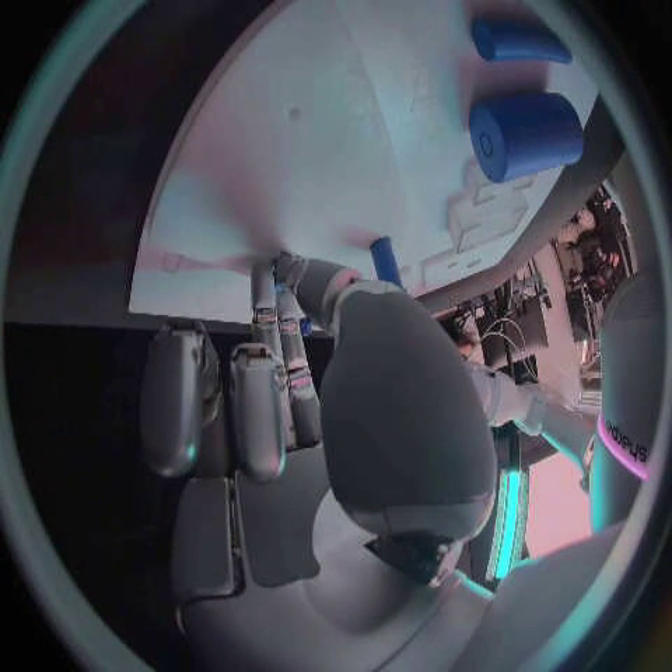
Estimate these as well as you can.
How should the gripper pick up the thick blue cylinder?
Grip firmly around its curved sides.
What's the z-distance of the point at x=182, y=200 from the camera? In centimeters, please.
6.2 centimeters.
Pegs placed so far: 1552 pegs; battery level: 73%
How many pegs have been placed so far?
So far, 1552 pegs have been placed.
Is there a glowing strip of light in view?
Yes, a bright turquoise strip is glowing near the robot.
how much deeper in the frame is the point at x=461, y=196 than the point at x=370, y=171
In centimeters, please.
2.3 centimeters.
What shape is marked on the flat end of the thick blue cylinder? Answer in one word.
Circle
